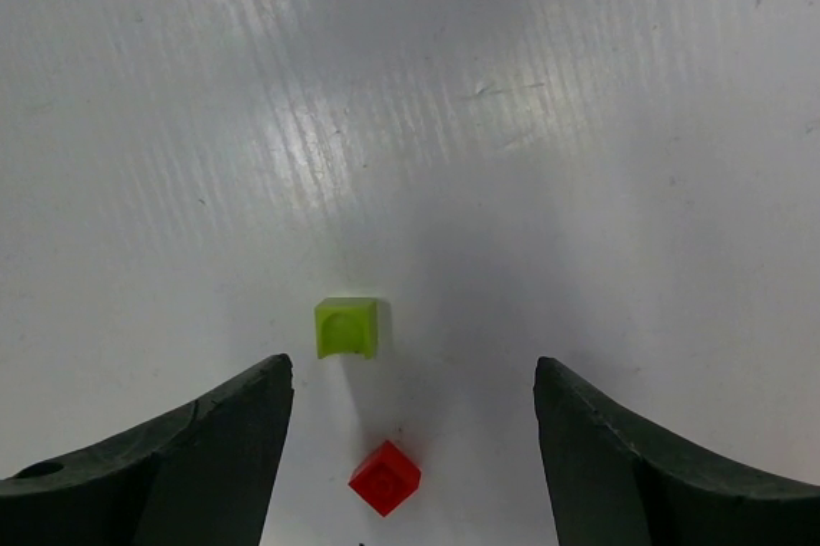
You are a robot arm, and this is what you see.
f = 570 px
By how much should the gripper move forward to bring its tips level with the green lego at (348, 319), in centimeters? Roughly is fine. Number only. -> 2
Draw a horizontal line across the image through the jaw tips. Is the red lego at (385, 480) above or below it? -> below
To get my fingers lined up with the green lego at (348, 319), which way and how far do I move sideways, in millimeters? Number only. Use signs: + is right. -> -19
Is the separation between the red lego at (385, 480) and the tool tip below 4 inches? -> yes
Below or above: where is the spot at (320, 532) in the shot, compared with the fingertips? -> below
